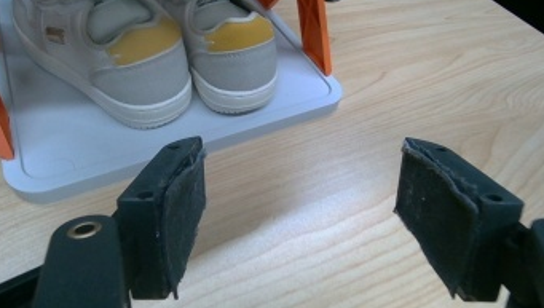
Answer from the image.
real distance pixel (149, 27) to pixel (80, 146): 3.4 inches
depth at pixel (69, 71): 8.9 inches
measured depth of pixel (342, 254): 8.3 inches
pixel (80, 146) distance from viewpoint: 8.6 inches
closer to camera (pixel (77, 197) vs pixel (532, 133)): pixel (77, 197)
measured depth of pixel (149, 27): 7.9 inches
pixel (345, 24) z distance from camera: 14.8 inches
